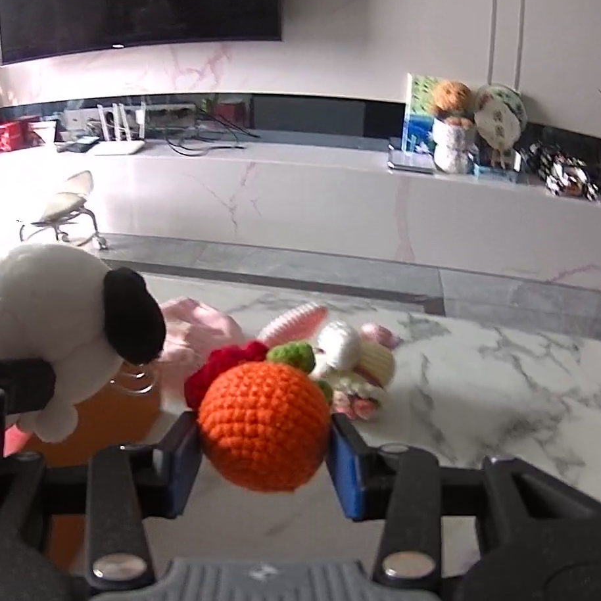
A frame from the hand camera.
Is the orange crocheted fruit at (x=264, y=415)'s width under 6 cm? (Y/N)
Y
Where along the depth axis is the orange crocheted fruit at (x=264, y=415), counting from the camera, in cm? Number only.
12.3
